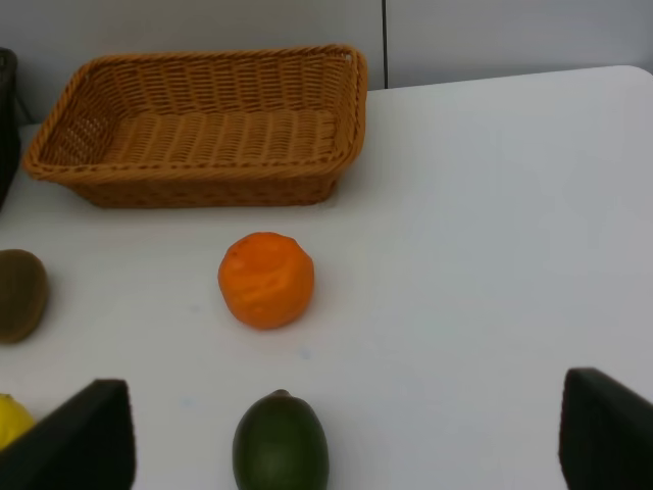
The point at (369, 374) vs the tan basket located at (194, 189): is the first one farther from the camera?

No.

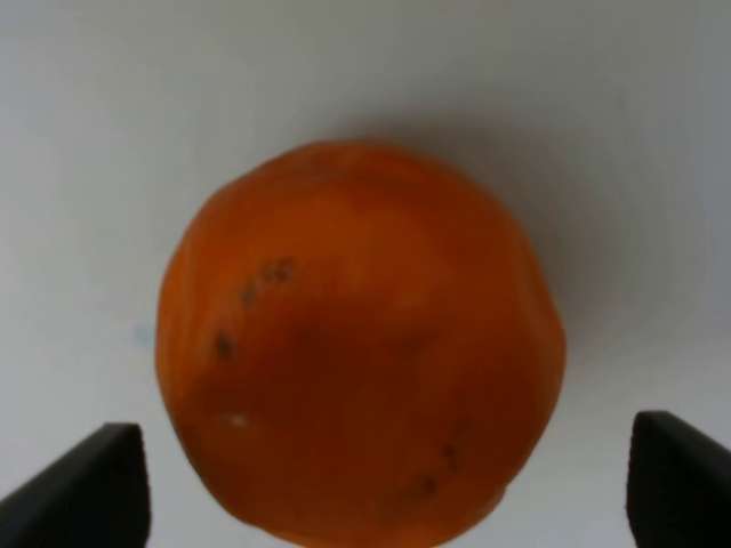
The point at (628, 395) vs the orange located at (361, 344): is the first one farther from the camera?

Yes.

